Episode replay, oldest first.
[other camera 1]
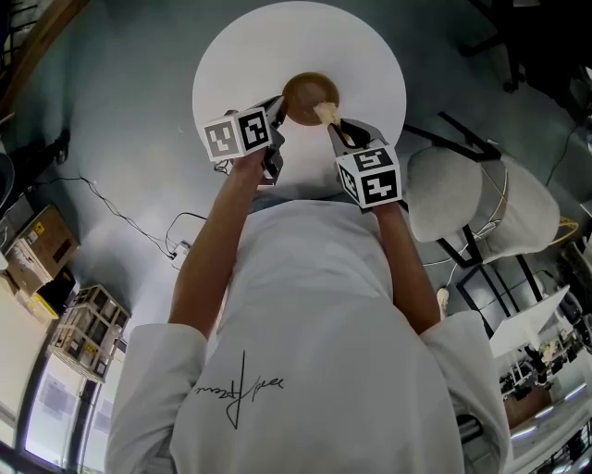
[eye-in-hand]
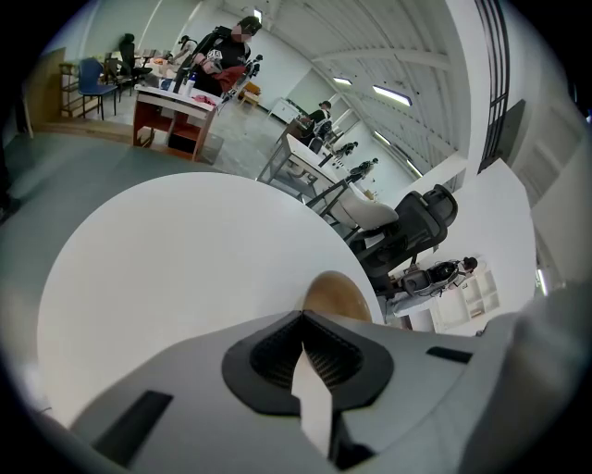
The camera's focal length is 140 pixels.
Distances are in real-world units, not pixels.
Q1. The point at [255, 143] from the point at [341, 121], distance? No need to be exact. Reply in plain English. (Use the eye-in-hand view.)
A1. 4.4 m

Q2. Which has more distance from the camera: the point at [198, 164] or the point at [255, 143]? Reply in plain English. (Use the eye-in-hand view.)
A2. The point at [255, 143] is deeper.

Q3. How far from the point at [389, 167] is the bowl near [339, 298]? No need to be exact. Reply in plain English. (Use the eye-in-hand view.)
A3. Looks like 5.7 m.

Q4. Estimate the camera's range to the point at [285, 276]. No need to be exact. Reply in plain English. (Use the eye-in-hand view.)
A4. Roughly 0.2 m.

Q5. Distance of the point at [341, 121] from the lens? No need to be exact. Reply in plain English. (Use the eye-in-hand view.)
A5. 4.4 m from the camera.

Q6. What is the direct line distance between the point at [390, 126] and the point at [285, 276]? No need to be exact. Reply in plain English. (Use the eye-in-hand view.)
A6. Around 5.7 m, point to point.

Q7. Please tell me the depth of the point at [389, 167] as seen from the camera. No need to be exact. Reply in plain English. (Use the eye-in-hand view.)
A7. Looks like 4.1 m.

